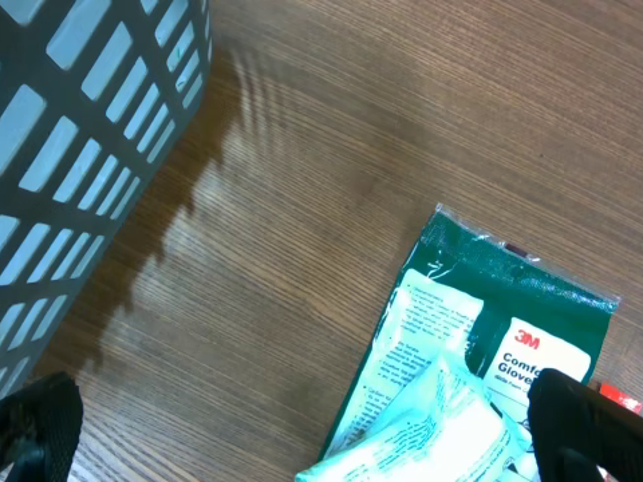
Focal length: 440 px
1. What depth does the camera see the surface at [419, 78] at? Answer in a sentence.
It's about 11.9 in away.
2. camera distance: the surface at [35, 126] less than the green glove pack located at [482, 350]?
yes
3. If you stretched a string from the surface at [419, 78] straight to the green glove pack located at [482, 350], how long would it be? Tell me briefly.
~7.3 in
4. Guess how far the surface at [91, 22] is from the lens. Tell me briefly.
Looks like 4.8 in.
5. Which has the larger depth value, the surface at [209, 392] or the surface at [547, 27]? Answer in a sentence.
I'd go with the surface at [547, 27].
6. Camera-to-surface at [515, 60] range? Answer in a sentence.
The surface at [515, 60] sits about 12.1 in away.
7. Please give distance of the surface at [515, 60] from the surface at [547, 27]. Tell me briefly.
1.4 in
